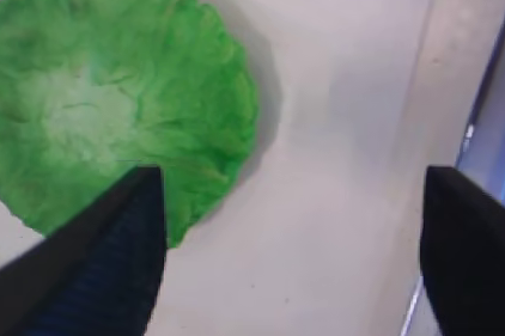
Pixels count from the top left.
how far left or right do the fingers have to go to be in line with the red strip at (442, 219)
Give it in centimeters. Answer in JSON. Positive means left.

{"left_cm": null}

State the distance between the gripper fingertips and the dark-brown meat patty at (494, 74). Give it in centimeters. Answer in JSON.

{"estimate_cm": null}

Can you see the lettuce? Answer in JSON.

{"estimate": true}

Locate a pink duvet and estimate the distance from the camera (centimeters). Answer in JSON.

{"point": null, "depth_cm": null}

